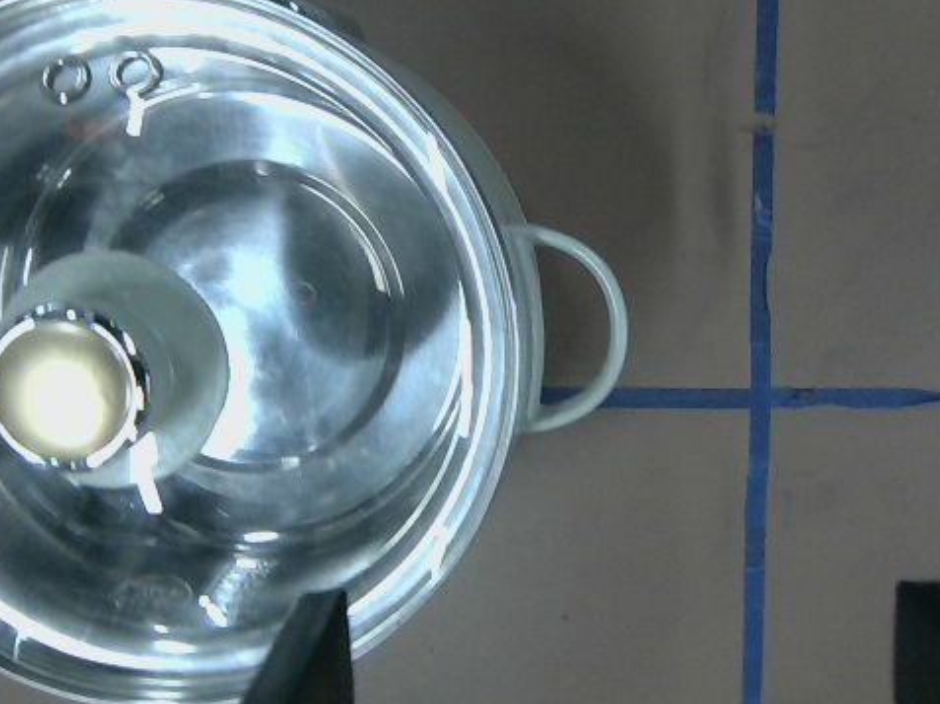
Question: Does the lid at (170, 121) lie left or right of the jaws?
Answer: left

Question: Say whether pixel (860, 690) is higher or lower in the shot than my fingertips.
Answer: lower

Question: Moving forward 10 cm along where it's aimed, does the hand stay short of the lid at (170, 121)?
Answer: yep

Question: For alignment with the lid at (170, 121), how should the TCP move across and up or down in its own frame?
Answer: left: 16.5 cm; up: 9.7 cm

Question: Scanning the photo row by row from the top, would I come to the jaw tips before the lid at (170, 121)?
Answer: nope

